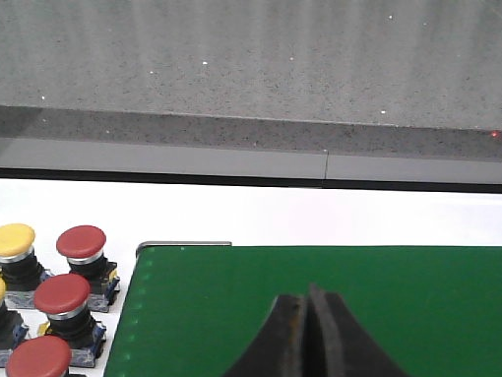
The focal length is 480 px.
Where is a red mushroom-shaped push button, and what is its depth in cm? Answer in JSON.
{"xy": [38, 363], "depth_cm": 31.2}
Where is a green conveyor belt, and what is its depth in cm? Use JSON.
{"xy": [482, 322], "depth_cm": 37.1}
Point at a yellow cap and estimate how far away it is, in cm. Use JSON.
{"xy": [10, 240], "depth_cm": 39.7}
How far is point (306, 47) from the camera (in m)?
0.741
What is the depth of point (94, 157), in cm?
58.3
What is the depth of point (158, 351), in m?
0.331
